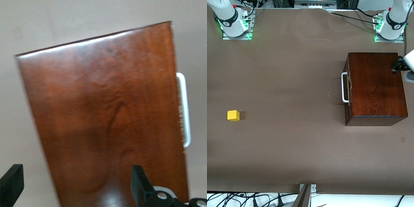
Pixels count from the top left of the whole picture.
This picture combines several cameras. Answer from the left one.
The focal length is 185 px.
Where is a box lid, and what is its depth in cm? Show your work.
Location: (111, 124)
Edge pixels: (40, 140), (178, 111)
Apparent size = sqrt((178 - 40)^2 + (140 - 111)^2) = 141 px
True size: about 24.9 cm
Distance from the camera = focal length * true size / apparent size = 185 * 24.9 / 141 = 32.7 cm
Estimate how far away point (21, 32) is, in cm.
48.9
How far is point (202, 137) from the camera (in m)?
0.553
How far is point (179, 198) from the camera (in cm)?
35.7
